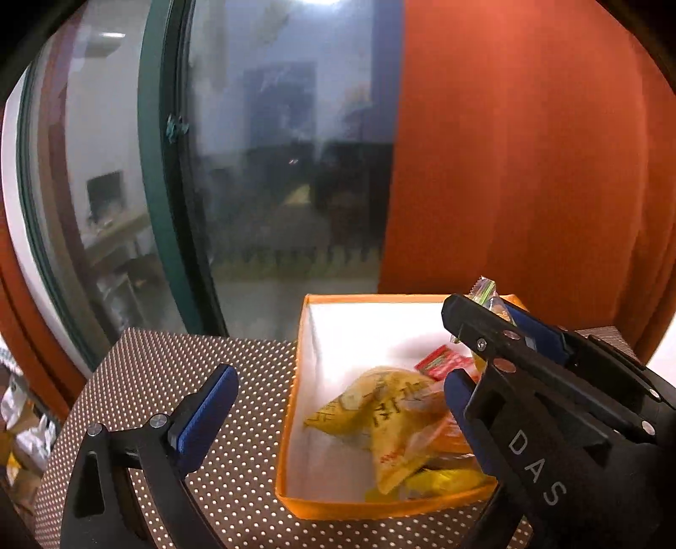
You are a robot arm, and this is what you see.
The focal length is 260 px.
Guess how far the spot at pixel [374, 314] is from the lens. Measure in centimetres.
32.3 cm

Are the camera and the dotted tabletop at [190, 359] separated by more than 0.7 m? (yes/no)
no

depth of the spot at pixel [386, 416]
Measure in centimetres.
21.4 cm

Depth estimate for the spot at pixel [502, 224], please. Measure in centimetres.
28.4 cm

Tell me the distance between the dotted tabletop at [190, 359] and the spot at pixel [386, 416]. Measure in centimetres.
32.2 cm

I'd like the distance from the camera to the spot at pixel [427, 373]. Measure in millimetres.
332 mm

